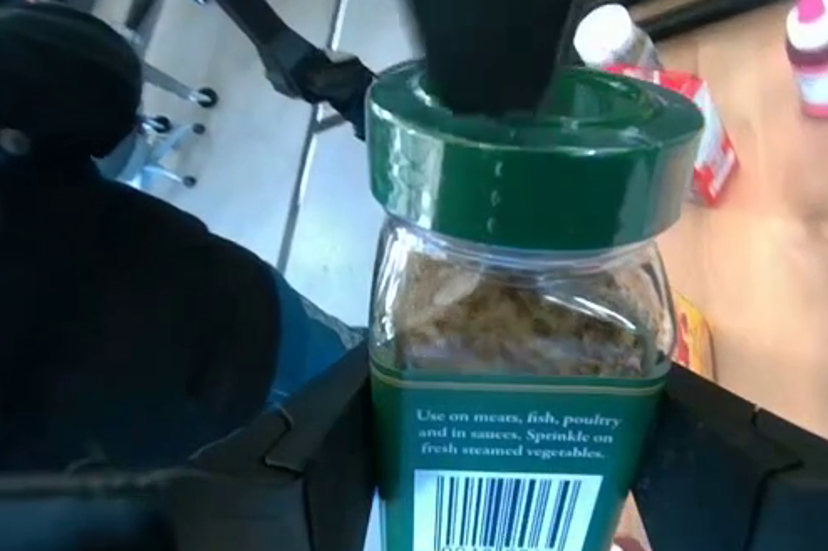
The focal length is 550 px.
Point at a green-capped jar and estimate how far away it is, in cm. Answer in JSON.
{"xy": [522, 302], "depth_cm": 6.9}
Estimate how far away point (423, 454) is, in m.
0.078
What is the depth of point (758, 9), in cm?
46.1
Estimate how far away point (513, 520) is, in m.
0.084
